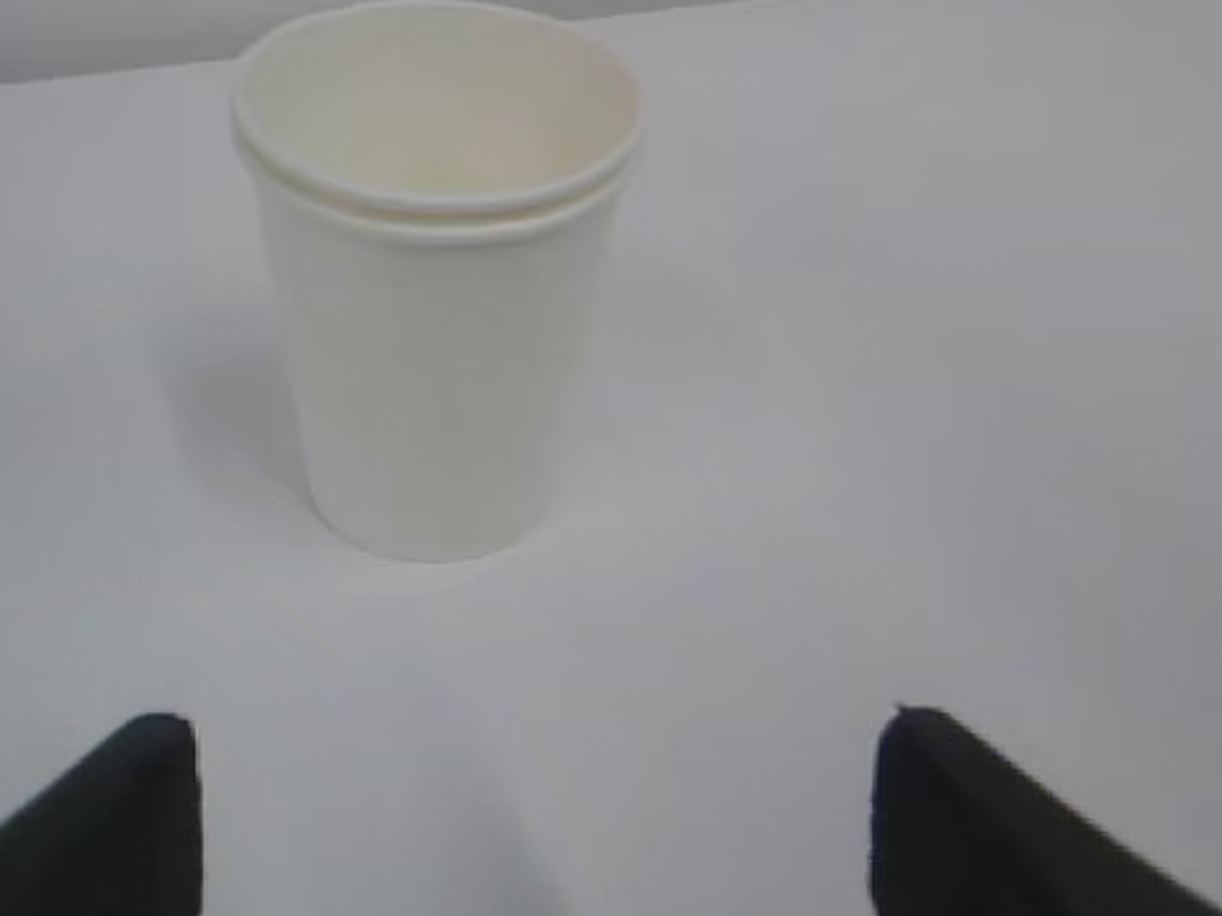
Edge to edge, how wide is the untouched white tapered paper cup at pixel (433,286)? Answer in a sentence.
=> In reality, the untouched white tapered paper cup at pixel (433,286) is 5.7 cm wide.
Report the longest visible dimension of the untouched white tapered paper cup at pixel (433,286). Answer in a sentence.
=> End to end, the untouched white tapered paper cup at pixel (433,286) spans about 10.5 cm.
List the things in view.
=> A white paper cup with a double rim, which may be nested cups, and two dark gripper fingers are in view.
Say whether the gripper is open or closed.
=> Open
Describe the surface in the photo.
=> It is a plain, smooth, light grey or white surface.
